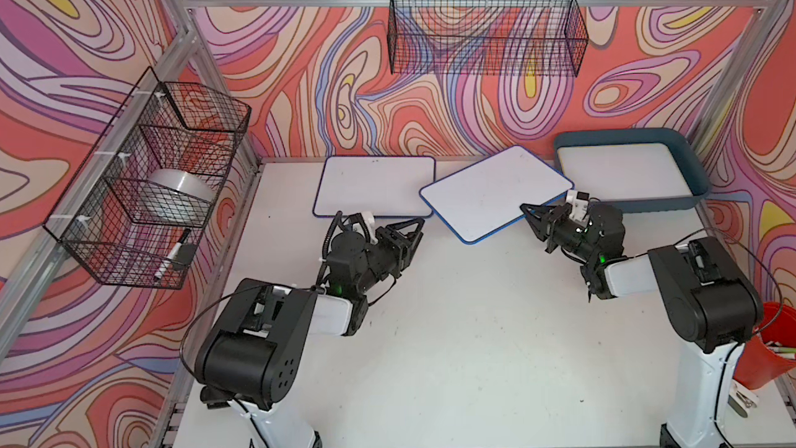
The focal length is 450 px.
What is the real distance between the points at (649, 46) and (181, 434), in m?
1.23
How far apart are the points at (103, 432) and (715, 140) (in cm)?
139.7
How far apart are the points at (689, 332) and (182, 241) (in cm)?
76.9
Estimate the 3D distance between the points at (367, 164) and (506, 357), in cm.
62.3
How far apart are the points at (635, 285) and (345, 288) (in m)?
0.47
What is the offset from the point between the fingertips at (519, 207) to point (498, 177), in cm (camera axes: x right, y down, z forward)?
-3.3, -6.9, 9.5
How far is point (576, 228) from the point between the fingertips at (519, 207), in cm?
13.6
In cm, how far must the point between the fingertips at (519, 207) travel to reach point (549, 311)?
22.9
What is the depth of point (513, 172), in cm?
106.8
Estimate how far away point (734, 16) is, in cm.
96.5
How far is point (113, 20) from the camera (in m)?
0.76
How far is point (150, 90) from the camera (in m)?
0.81
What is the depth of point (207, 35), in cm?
98.4
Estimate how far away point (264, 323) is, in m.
0.55
